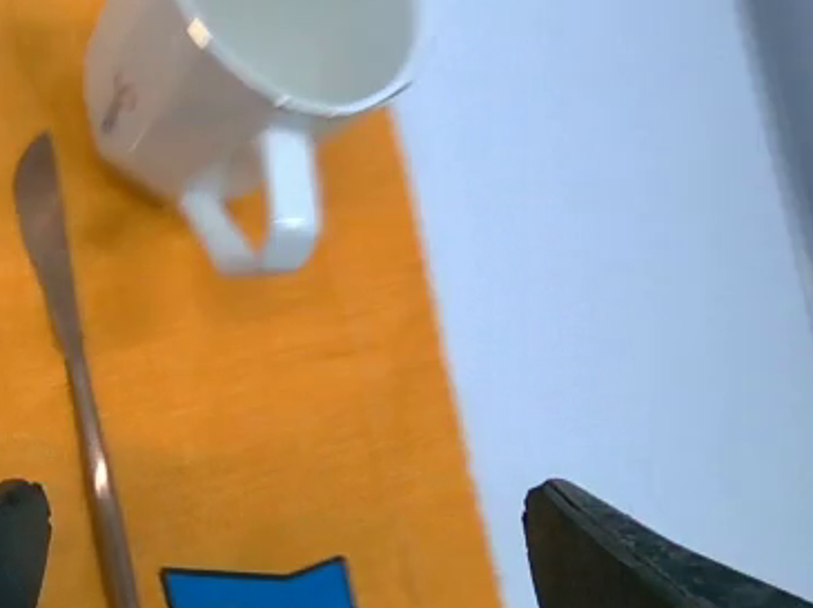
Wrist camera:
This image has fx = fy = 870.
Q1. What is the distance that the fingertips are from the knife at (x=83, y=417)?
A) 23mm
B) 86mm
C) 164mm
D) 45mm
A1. C

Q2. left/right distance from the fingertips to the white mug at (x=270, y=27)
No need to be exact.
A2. 9mm to the left

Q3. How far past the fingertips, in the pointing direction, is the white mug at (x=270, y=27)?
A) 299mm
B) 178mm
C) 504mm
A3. B

